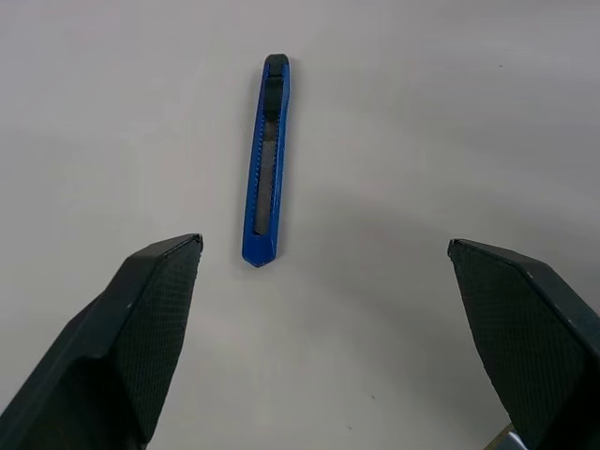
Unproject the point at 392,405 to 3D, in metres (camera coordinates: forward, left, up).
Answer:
(0.114, -0.029, -0.055)

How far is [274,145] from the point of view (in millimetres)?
178

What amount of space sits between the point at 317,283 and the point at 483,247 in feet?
0.222

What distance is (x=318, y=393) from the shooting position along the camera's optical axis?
0.122m

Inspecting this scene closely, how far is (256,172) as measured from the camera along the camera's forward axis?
172 mm

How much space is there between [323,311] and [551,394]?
82mm

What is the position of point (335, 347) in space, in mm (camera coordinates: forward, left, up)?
(130, -13, -43)

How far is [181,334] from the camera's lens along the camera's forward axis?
3.38 inches

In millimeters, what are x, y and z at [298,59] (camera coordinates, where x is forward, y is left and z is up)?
(207, 0, 93)

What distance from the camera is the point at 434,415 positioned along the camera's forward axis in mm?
104

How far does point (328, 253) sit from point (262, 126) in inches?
3.02

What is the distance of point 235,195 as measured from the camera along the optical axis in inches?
6.66

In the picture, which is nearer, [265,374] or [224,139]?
[265,374]

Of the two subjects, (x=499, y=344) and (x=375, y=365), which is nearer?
(x=499, y=344)

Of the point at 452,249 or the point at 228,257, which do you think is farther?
the point at 228,257

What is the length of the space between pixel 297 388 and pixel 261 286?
0.040 metres

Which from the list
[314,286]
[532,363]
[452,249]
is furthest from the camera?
[314,286]

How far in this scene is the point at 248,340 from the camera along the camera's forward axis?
131mm

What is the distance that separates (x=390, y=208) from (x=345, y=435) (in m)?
0.086

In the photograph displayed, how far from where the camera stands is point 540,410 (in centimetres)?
6.5

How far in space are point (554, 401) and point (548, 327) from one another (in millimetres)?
12

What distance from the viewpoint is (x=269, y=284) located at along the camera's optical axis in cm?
14.5

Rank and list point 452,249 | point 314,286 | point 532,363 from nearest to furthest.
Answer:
point 532,363
point 452,249
point 314,286
